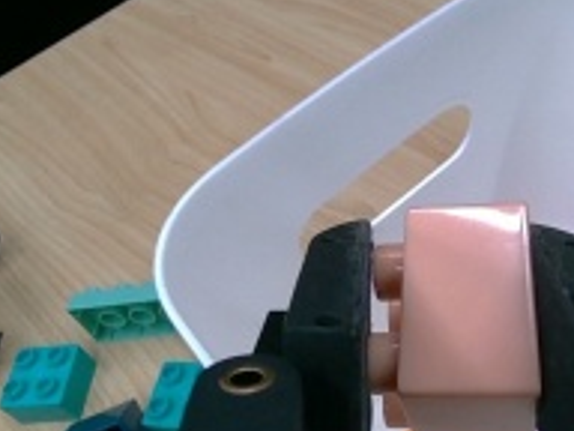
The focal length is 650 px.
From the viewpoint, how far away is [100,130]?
478mm

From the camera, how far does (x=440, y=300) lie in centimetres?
9.4

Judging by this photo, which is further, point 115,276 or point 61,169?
point 61,169

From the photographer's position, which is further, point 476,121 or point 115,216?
point 115,216

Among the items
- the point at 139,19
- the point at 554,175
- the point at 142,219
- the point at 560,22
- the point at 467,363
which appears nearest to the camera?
the point at 467,363

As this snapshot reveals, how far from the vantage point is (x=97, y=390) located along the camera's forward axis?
1.093 ft

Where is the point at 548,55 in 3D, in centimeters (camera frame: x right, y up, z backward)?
(9.8, 6.0, -23.4)

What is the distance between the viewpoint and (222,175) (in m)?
0.186

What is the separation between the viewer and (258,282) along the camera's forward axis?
211 millimetres

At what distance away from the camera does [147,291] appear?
0.324 metres

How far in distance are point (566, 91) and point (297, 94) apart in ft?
0.758

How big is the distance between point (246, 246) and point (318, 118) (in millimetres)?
44

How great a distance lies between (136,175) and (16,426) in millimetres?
168

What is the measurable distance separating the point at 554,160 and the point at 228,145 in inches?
8.89

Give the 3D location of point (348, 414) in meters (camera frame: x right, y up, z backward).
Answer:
(0.007, -0.024, -0.077)

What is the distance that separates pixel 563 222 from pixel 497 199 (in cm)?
3.6

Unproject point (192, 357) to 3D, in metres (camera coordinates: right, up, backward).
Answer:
(-0.045, -0.071, -0.330)

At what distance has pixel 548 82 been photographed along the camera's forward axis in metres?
0.242

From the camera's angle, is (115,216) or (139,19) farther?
(139,19)

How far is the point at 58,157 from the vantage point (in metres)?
0.471

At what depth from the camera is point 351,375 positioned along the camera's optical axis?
2.97 inches

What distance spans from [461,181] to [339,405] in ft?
0.644

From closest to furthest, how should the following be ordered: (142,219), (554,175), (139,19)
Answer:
(554,175), (142,219), (139,19)
